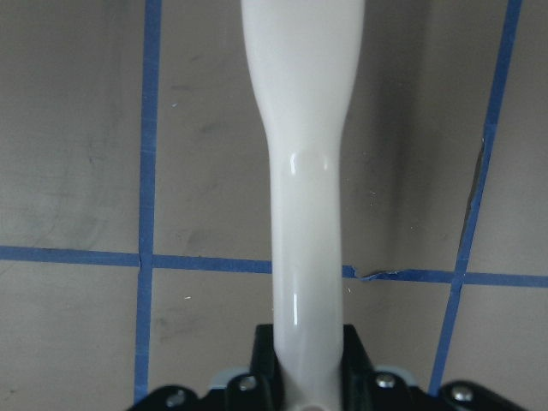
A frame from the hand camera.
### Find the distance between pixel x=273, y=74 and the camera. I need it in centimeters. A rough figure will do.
around 13 centimeters

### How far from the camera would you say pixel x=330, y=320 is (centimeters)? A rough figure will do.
around 13 centimeters

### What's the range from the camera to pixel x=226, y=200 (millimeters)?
around 276 millimeters

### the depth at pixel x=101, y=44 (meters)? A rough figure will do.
around 0.24 meters

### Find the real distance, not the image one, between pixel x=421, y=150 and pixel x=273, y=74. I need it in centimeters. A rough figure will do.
around 18 centimeters

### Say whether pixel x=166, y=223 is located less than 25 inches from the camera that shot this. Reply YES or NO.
YES

